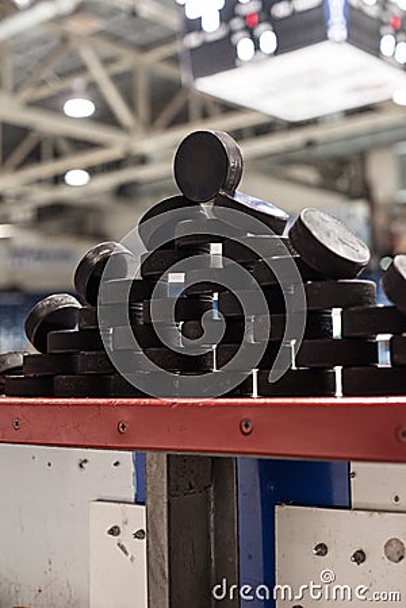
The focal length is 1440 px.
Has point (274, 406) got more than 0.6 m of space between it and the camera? Yep
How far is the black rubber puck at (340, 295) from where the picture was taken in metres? Approximately 1.32 m
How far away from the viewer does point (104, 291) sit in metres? Approximately 1.49 m
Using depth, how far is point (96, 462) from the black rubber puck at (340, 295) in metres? Approximately 0.61 m
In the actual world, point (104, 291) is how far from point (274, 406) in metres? Approximately 0.33 m
